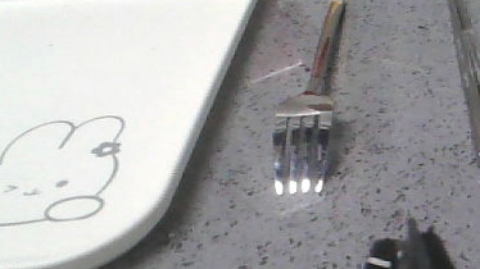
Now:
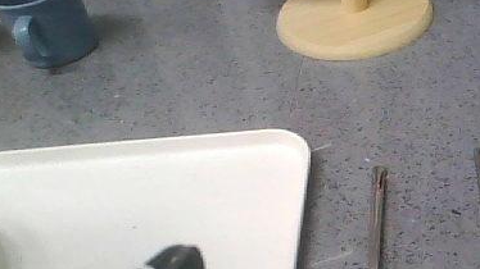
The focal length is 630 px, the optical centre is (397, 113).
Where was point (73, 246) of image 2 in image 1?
out of view
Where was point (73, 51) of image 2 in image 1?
out of view
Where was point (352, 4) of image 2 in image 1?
out of view
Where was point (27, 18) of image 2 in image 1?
out of view
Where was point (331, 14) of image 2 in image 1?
out of view
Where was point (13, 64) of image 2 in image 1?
out of view
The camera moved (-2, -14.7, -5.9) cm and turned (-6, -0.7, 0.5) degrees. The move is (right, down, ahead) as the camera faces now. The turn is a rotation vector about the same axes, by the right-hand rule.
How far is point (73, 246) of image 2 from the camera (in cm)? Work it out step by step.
Same point in image 1: out of view, so can't triangulate
Depth ≈ 40.3 cm
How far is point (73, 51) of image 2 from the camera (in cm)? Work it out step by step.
Same point in image 1: out of view, so can't triangulate
Depth ≈ 58.8 cm
